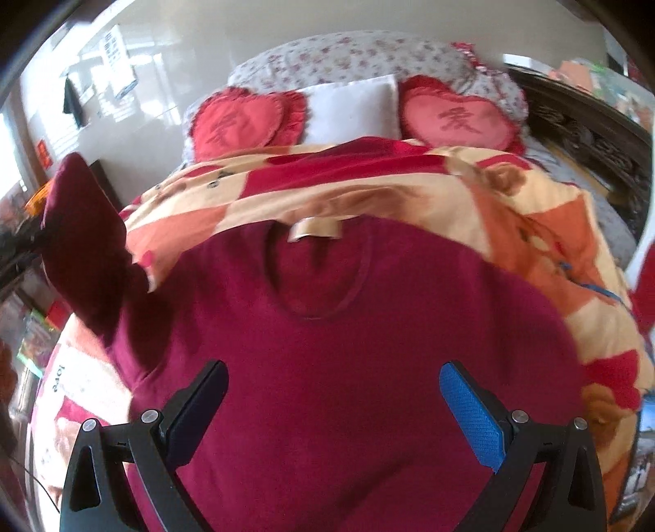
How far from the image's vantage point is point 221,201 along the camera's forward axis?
33.0cm

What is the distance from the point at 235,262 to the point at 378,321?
14.8 centimetres

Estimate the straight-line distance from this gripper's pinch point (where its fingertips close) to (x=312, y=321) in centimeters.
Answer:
8.1

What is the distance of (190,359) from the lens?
209 millimetres

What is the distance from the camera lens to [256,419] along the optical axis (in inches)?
6.84

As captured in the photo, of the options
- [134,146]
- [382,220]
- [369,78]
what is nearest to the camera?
[382,220]

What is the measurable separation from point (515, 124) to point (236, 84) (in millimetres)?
971

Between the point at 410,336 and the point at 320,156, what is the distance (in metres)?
0.324

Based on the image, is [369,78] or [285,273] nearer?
[285,273]

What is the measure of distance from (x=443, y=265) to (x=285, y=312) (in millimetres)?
145

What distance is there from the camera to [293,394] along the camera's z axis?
0.181 meters

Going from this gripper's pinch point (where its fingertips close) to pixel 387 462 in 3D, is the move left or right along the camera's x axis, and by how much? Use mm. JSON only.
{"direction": "right", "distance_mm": 38}

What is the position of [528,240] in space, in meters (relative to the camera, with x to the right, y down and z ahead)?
(0.299, -0.071, 0.286)

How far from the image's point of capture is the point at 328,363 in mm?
189

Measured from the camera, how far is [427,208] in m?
0.252

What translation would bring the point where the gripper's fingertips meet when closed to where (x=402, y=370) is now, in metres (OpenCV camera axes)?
(0.053, 0.024, 0.045)

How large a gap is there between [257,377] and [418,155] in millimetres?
371

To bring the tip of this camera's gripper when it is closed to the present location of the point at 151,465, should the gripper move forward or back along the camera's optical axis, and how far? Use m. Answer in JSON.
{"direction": "back", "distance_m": 0.089}

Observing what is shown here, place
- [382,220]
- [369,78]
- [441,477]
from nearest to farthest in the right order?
[441,477]
[382,220]
[369,78]

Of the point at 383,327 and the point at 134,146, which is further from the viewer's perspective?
the point at 134,146

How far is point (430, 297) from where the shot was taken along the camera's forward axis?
0.194m

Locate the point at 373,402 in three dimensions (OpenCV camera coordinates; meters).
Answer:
(0.032, 0.082, 0.166)

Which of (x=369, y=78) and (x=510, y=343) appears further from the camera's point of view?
(x=369, y=78)

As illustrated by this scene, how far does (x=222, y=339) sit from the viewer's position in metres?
0.216

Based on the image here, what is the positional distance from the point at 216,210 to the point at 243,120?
485mm

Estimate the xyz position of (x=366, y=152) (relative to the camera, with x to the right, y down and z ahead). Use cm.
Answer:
(6.2, -22.6, 37.5)

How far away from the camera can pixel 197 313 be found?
9.21 inches
